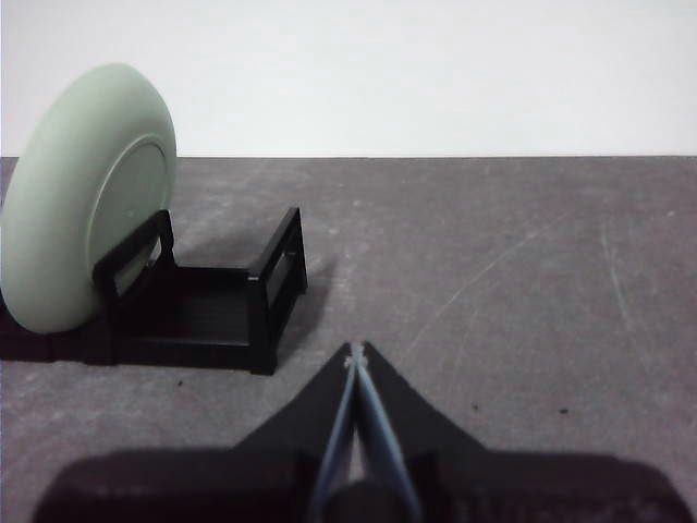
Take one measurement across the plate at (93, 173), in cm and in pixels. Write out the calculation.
Actual span ≈ 17.3 cm
Edge pixels: (8, 306), (154, 88)
Span in the image = √((154 - 8)² + (306 - 88)²) = 262 px
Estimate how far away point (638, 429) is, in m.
0.29
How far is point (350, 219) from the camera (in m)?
0.57
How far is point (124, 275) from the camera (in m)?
0.37
